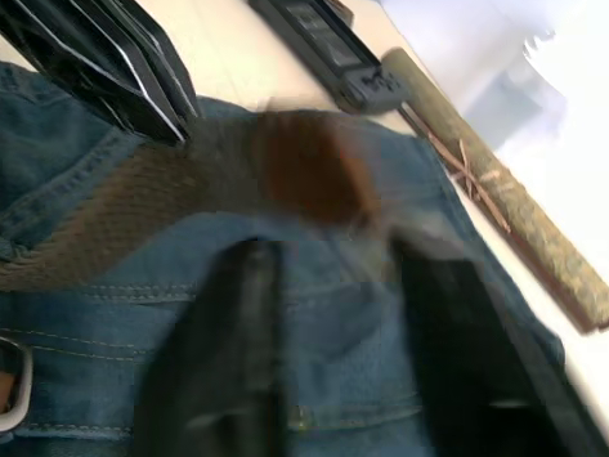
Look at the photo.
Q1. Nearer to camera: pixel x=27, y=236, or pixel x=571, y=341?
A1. pixel x=27, y=236

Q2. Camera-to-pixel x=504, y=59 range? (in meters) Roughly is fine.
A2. 0.66

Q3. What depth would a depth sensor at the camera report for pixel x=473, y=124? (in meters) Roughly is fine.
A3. 0.62

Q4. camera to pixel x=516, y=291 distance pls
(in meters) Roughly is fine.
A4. 0.46

